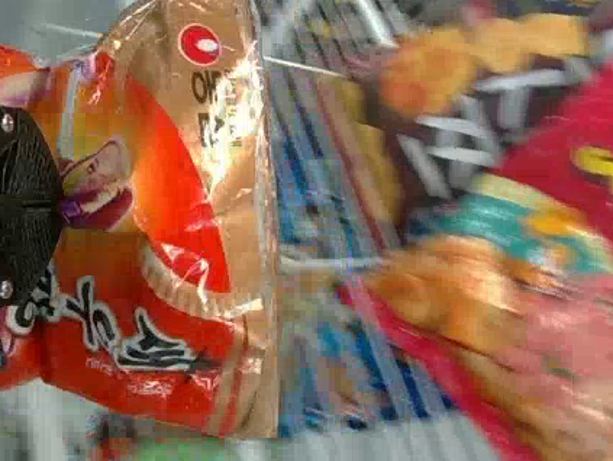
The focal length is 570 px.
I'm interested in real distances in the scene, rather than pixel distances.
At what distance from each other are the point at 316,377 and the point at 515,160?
219mm

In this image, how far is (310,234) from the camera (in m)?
0.47

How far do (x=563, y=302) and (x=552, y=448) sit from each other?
88mm

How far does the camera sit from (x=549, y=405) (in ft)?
1.06

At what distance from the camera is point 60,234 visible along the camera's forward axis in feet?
0.55

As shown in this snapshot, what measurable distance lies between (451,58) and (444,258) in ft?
0.42

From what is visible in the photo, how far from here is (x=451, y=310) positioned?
33.1 cm

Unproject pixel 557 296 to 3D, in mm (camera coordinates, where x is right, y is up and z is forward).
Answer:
(129, -34, 309)

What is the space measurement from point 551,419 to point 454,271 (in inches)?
3.72

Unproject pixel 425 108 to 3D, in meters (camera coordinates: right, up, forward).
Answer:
(0.074, 0.077, 0.363)

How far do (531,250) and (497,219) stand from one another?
2.4 cm

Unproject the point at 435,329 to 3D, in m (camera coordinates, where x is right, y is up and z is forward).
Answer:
(0.075, -0.058, 0.346)

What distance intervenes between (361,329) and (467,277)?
13.3 centimetres

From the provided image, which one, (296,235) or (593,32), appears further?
(296,235)

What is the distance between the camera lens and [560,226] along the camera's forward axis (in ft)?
1.03

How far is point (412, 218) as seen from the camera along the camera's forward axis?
14.53 inches

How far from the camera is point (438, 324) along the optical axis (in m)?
0.34

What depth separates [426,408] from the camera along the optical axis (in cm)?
40.6

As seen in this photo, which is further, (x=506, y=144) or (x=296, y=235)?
(x=296, y=235)

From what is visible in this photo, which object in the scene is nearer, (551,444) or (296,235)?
(551,444)

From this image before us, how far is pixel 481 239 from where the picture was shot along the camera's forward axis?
32.5 cm
